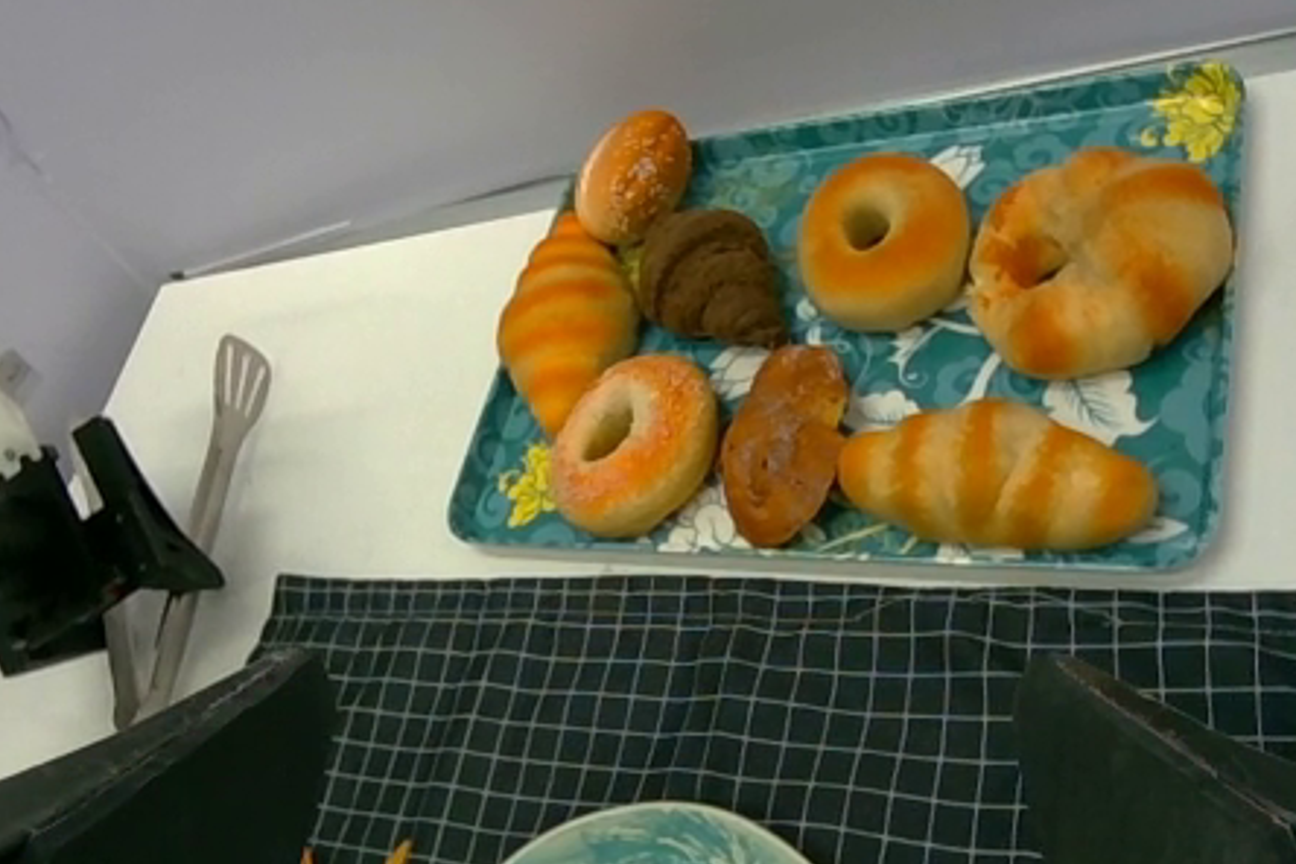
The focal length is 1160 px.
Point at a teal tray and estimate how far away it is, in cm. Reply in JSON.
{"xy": [1157, 410], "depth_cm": 47.3}
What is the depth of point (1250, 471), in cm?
44.6
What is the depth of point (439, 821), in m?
0.535
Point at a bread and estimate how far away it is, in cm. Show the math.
Pixel: (976, 474)
Endpoints: (839, 474), (1148, 474)
Apparent span = 1148 − 839 = 309 px
Real span ≈ 12.4 cm
Depth = focal length × real span / apparent span = 1160 × 12.4 / 309 = 46.6 cm
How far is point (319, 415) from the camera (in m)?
0.733
